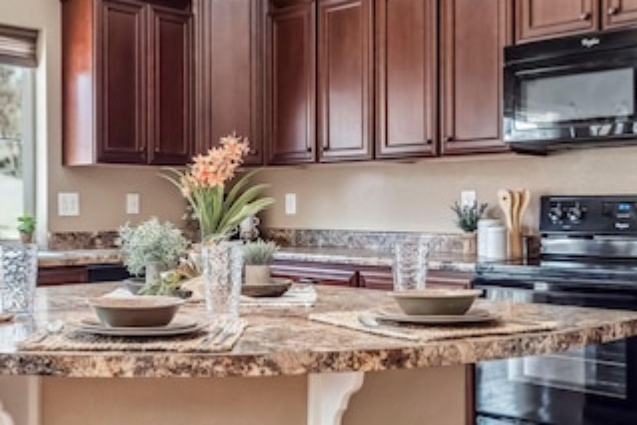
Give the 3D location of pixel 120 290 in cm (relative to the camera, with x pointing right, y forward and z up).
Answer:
(-54, 223, -21)

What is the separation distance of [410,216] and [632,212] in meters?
1.15

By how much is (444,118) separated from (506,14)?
0.54 m

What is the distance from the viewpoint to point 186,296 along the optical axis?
202 centimetres

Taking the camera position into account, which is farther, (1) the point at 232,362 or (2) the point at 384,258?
(2) the point at 384,258

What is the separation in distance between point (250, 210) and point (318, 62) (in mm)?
2492

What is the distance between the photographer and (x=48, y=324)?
1546 millimetres

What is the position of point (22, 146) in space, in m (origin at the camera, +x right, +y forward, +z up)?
(-1.60, 4.38, 0.36)

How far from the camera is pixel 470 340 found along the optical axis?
4.69 feet

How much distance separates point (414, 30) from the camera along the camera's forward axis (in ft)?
13.5

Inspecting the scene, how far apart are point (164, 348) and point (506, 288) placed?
7.65 ft

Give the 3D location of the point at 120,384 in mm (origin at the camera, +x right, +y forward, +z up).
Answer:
(-397, 1643, -345)

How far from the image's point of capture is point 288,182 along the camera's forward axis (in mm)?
5046

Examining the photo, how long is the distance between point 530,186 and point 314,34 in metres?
1.40

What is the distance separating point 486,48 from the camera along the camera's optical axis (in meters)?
3.87

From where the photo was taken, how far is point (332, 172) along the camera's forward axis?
15.8ft

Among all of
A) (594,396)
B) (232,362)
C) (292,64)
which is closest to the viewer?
(232,362)

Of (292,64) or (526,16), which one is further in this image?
(292,64)

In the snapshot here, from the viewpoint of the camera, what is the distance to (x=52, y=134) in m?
4.37

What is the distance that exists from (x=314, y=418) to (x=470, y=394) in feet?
6.57

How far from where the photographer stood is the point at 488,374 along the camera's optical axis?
11.5 feet

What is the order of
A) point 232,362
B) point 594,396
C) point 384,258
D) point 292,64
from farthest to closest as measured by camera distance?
point 292,64 > point 384,258 > point 594,396 > point 232,362
